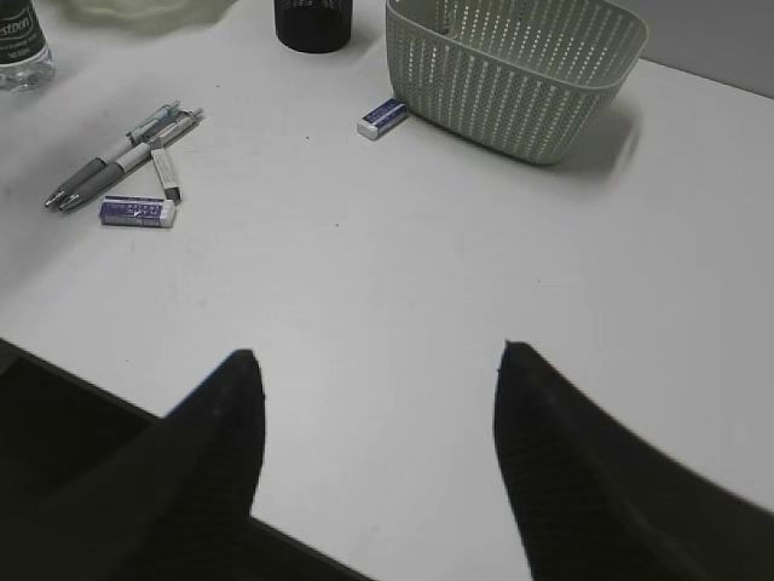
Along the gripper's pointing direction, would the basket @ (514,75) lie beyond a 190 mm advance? Yes
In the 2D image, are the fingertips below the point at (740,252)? Yes.
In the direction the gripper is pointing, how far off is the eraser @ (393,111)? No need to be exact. The eraser @ (393,111): 436 mm.
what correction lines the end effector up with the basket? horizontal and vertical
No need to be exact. Correction is 106 mm right and 19 mm up.
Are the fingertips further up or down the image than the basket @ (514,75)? The fingertips are further down in the image.
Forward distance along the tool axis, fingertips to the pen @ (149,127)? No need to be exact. Still 395 mm.
